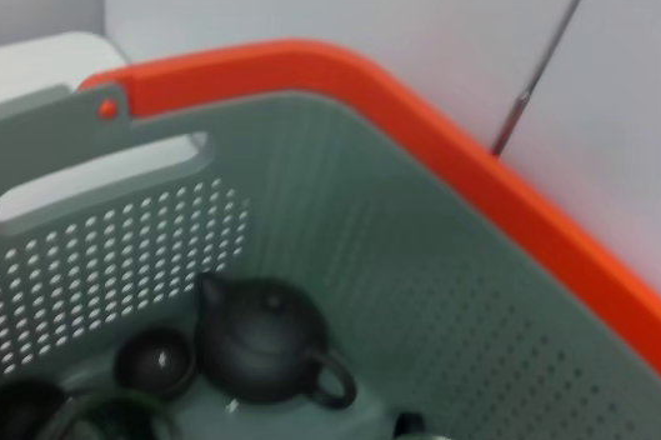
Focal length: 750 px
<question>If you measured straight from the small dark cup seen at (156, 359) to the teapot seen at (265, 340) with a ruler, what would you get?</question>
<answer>65 millimetres</answer>
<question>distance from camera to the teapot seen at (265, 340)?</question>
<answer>449 millimetres</answer>
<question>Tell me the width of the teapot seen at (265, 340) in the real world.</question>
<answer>84 millimetres</answer>
